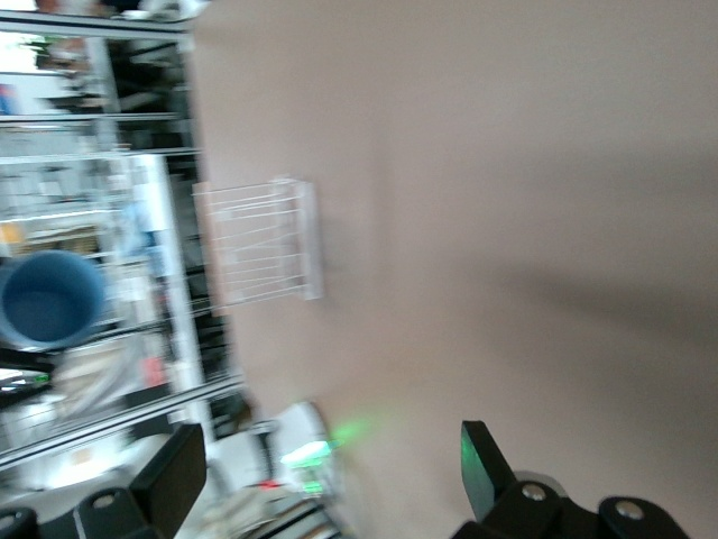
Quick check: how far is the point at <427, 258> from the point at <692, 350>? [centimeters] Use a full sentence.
In the real scene, the point at <427, 258> and the point at <692, 350> are separated by 30cm, point to point.
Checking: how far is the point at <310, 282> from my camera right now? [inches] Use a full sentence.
Along the camera's viewing axis, the point at <310, 282> is 35in out.
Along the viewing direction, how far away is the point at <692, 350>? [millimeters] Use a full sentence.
The estimated depth of the point at <692, 350> from the camera is 323mm.
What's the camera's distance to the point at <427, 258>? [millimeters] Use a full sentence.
In camera coordinates, the point at <427, 258> has a depth of 566mm.
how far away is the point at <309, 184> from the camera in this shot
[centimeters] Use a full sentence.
The distance between the lens and the point at <309, 184> is 82cm.
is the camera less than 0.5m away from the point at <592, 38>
Yes
